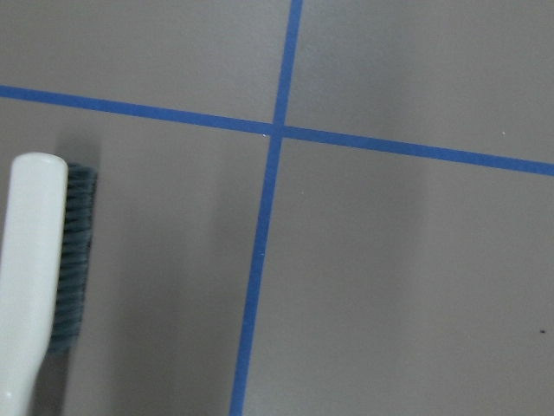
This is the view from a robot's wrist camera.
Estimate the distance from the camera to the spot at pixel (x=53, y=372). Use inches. roughly 12.3 inches
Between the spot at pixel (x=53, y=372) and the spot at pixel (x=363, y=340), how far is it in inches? roughly 9.6 inches
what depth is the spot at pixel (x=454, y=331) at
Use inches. roughly 12.5 inches
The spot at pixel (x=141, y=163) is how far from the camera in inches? roughly 13.1 inches
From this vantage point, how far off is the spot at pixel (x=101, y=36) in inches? roughly 13.5 inches
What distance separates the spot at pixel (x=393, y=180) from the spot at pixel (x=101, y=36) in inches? roughly 10.9 inches
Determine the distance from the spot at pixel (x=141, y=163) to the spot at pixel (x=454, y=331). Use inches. roughly 11.3 inches
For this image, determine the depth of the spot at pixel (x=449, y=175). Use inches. roughly 13.0 inches
